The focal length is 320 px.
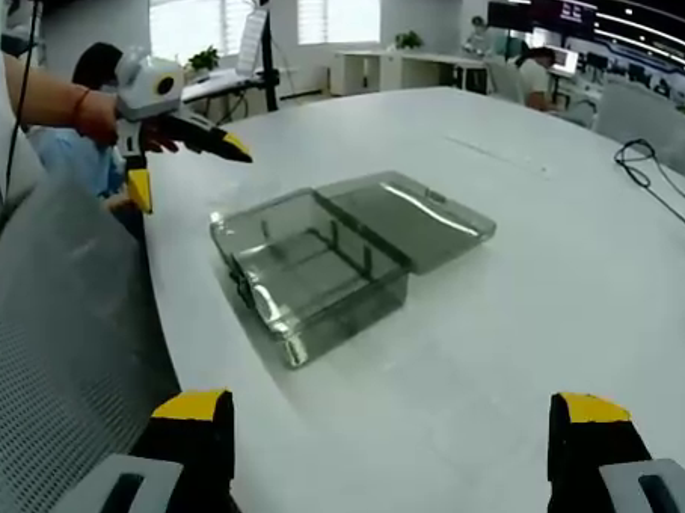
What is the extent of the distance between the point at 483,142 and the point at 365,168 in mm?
287

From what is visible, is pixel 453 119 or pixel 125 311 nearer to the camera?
pixel 125 311

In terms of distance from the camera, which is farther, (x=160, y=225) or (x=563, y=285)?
(x=160, y=225)

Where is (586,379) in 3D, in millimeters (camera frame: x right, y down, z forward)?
(181, 96, 177)

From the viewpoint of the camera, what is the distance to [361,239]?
28.5cm

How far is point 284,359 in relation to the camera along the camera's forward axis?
0.227 meters

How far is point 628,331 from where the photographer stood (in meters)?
0.199

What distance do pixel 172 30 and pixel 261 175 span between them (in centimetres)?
477.7

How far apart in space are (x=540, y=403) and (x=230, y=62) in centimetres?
513.3

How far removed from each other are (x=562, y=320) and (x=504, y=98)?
89.83 inches

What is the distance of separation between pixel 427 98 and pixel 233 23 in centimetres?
438.3

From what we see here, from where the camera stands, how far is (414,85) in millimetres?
3694

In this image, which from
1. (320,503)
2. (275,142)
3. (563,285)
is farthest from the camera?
(275,142)

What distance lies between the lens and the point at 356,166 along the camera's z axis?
494 millimetres

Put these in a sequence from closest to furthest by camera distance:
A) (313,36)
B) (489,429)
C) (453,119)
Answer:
(489,429) → (453,119) → (313,36)

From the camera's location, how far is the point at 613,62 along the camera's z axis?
11.816 ft

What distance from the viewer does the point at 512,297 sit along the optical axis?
10.02 inches

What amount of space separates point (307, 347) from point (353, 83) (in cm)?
509.7

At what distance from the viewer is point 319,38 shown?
167.93 inches

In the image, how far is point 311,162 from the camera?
0.521 m

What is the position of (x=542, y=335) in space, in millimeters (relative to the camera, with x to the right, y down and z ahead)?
(160, 66, 217)

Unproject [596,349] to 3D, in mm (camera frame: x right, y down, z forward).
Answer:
(207, 80, 194)

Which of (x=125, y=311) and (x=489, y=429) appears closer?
(x=489, y=429)
